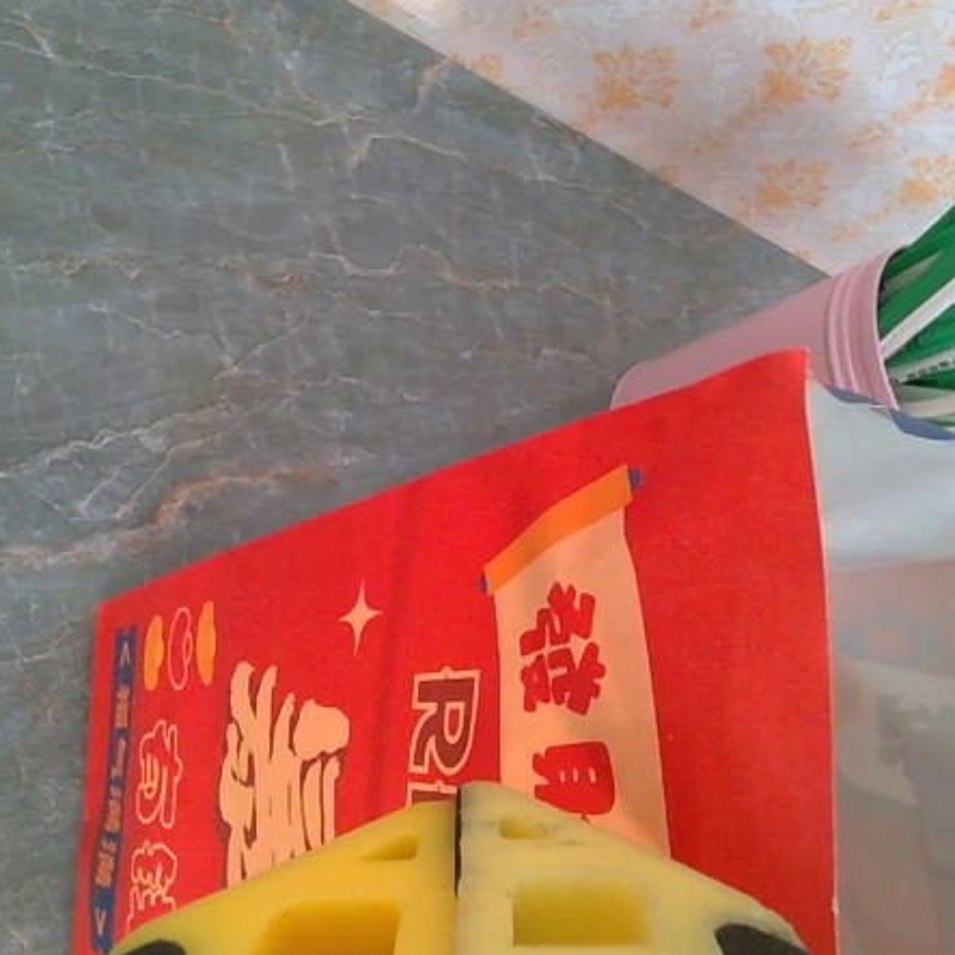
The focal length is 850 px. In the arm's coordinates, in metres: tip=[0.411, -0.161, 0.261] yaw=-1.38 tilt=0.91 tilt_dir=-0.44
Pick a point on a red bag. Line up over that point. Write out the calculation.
Red bag: at (574, 615)
Spot straight below the gripper: (46, 764)
Error right in the picture ~ 0.015 m
Error up in the picture ~ 0.025 m
Picture right, in the arm's axes = (cos(yaw), sin(yaw)) = (cos(-1.38), sin(-1.38)) = (0.190, -0.982)
Picture up, in the arm's axes = (-sin(yaw), cos(yaw)) = (0.982, 0.190)
Move = error right * picture right + error up * picture up = 0.015 * (0.190, -0.982) + 0.025 * (0.982, 0.190) = (0.027, -0.010) m
Target = tip + move = (0.411, -0.161) + (0.027, -0.010) = (0.438, -0.171) m
Length of the move = sqrt(0.027**2 + (-0.010)**2) = 0.029 m
Lined up already (within 0.02 m)? 0.029 >= 0.02, so no
